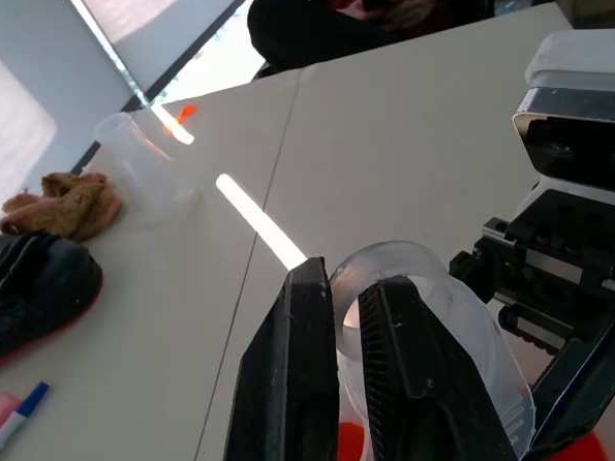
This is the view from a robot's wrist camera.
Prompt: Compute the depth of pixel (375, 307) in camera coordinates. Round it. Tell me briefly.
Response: Close to 0.08 m.

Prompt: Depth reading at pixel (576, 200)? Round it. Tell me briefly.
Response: Somewhere near 0.14 m.

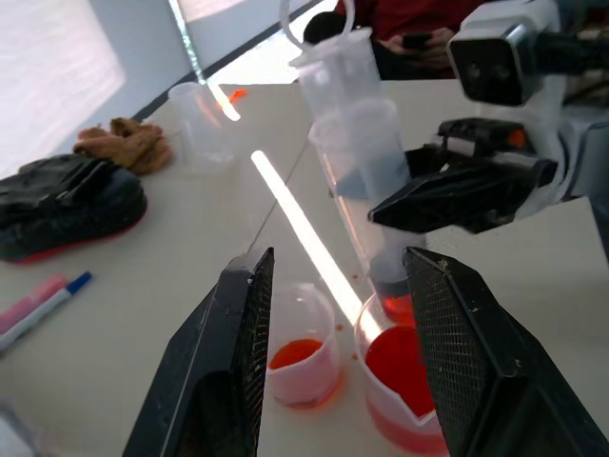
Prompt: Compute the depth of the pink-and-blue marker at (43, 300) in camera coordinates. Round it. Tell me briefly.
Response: Close to 0.45 m.

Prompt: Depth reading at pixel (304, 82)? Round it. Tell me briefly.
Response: Somewhere near 0.16 m.

